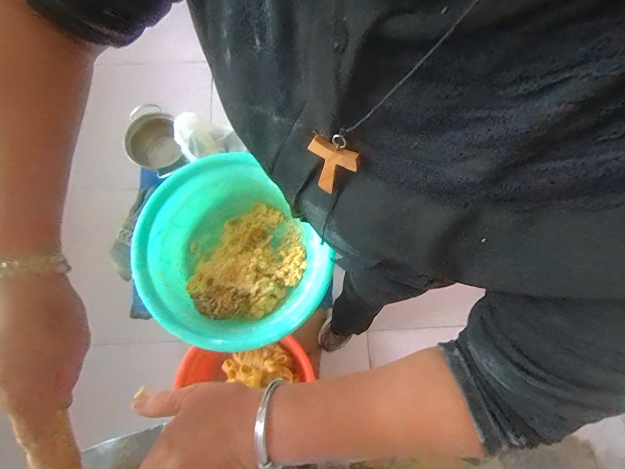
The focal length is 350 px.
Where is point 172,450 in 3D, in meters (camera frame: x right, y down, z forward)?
(-0.109, 0.169, 0.272)

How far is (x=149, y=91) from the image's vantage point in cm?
93.6

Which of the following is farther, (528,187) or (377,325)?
(377,325)

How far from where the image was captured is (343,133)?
0.188 meters

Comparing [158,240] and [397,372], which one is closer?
[397,372]

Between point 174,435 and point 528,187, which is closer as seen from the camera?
point 528,187

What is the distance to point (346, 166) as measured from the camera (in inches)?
7.90

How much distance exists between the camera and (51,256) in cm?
23.7

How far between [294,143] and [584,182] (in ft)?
0.510

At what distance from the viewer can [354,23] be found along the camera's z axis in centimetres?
14.1

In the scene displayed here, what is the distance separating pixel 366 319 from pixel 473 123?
109.5 centimetres

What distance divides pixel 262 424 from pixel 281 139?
8.65 inches

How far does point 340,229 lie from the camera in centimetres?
24.4

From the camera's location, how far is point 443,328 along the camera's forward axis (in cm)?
121.0

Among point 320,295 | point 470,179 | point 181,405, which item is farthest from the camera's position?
point 320,295

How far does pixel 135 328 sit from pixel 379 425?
3.514 feet

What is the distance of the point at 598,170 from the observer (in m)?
0.133

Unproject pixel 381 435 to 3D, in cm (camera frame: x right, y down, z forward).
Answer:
(5.2, 15.1, 26.1)

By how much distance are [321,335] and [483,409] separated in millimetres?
1012

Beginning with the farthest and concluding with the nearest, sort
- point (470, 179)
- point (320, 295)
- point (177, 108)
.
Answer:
point (177, 108) > point (320, 295) > point (470, 179)

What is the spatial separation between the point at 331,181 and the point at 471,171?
0.274ft

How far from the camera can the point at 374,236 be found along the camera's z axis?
0.231m

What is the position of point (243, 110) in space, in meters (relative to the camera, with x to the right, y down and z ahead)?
(-0.049, -0.089, 0.248)
